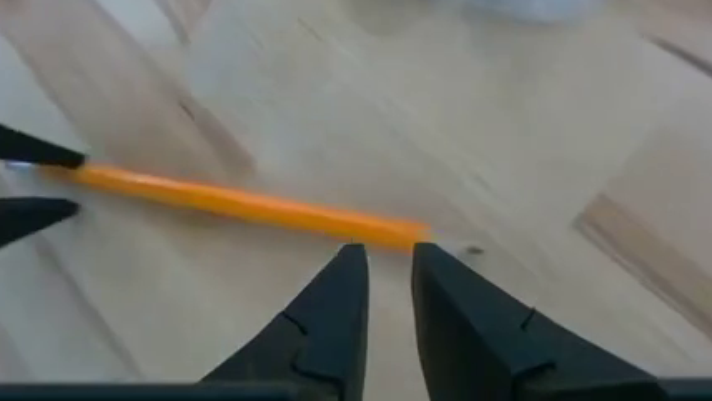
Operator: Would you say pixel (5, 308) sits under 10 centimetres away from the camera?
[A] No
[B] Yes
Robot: [A]
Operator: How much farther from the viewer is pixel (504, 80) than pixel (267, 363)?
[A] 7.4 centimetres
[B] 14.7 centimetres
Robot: [A]
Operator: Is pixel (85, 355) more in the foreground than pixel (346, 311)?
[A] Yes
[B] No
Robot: [B]
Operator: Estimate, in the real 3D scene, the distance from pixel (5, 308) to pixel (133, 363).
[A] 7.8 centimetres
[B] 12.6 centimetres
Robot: [A]
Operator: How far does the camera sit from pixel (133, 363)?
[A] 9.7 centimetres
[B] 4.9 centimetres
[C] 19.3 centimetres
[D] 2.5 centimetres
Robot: [C]
